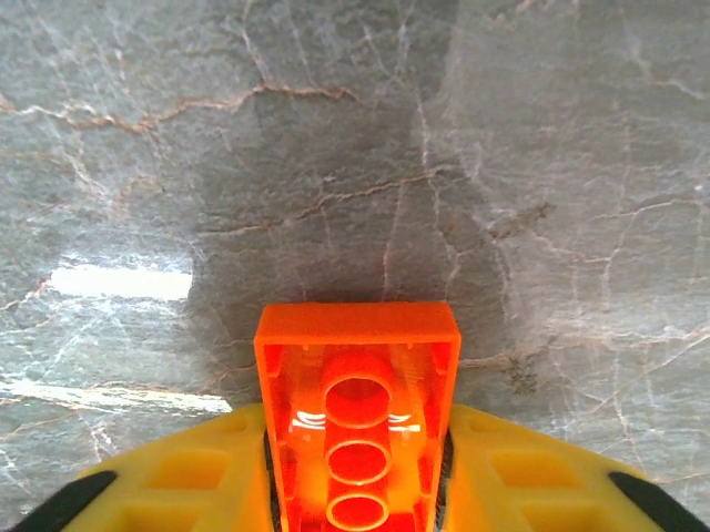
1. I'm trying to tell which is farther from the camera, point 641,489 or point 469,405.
Point 469,405.
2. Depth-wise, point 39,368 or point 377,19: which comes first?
Point 377,19.
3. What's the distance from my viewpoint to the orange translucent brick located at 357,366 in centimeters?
Roughly 7.1 centimetres.
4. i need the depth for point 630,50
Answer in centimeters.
Roughly 6.1 centimetres.
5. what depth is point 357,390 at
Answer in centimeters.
Roughly 7.6 centimetres.
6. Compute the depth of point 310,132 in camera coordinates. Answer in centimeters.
Roughly 6.5 centimetres.
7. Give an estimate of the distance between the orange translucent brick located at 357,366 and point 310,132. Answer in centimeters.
Roughly 3.8 centimetres.
